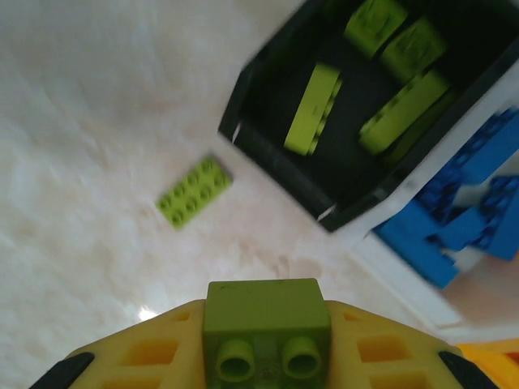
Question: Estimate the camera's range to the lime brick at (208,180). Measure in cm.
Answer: 27.2 centimetres

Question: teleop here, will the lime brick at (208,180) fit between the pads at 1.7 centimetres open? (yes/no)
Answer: no

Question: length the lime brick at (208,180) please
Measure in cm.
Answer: 6.4 centimetres

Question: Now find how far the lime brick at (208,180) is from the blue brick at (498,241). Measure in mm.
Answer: 228 millimetres

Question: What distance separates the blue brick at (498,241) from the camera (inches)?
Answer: 9.1 inches

